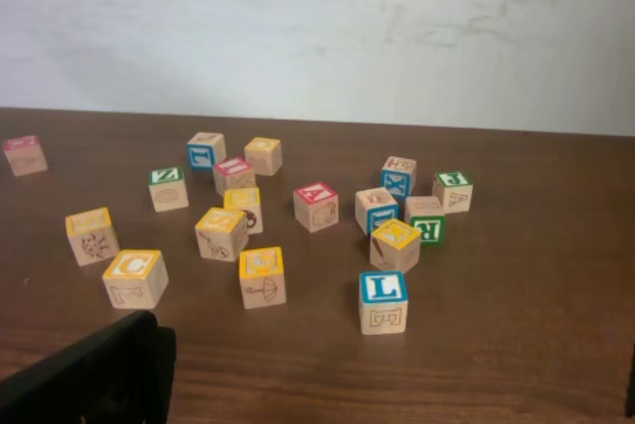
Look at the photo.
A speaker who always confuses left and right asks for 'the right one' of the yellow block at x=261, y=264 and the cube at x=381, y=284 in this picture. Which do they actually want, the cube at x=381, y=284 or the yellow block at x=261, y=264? The yellow block
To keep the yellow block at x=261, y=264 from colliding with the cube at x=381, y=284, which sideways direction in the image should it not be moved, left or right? Right
